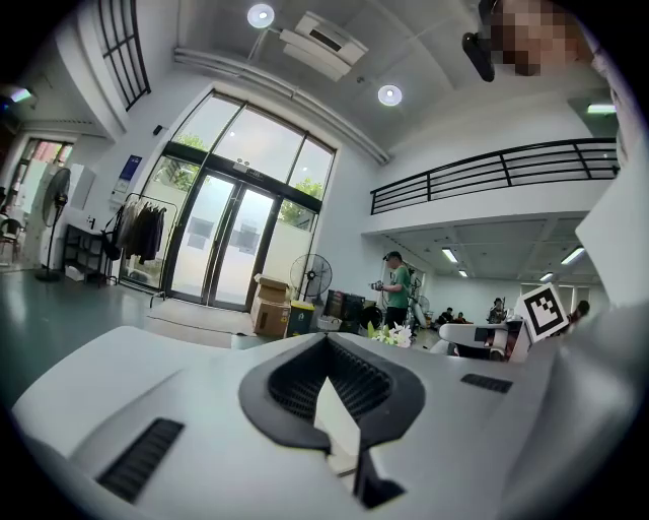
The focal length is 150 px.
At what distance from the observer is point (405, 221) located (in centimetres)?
291.5

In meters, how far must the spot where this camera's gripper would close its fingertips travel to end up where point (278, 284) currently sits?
2.567

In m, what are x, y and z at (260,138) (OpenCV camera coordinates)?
(-1.440, -2.677, 2.709)

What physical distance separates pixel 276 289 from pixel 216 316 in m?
1.083

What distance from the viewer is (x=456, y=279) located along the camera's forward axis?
5605 millimetres

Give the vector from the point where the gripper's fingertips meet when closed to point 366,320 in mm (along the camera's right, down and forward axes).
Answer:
(831, 1182, 2866)

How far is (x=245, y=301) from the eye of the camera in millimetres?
2685

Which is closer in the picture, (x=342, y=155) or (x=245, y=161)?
(x=245, y=161)

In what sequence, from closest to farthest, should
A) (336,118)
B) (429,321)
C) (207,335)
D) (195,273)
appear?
1. (207,335)
2. (195,273)
3. (336,118)
4. (429,321)

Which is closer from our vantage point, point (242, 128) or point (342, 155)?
point (242, 128)

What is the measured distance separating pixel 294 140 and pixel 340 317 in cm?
407.3

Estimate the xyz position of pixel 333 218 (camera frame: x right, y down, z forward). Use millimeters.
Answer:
(170, -937, 3404)

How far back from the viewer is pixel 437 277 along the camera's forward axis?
6351 millimetres

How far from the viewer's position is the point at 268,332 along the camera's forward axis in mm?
2090

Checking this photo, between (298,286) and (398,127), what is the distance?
5069mm

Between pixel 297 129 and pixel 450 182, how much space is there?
3690 millimetres

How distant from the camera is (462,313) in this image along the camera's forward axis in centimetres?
503.9

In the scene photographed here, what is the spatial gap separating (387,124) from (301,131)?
247.9 cm

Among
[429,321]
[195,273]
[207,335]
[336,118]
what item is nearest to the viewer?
[207,335]

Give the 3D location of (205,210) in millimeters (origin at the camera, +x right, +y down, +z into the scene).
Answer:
(-2166, -893, 2286)

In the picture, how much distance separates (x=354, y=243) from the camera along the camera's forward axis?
3.740 m

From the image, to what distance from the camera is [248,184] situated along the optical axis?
8.748 feet

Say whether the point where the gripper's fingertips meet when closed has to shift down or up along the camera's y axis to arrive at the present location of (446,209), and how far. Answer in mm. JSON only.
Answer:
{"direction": "up", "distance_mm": 953}

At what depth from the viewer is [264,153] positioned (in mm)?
2787

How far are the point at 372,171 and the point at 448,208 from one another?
106.66 inches

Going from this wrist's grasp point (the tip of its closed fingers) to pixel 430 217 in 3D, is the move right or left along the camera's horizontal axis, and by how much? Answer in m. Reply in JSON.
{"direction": "right", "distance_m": 1.939}
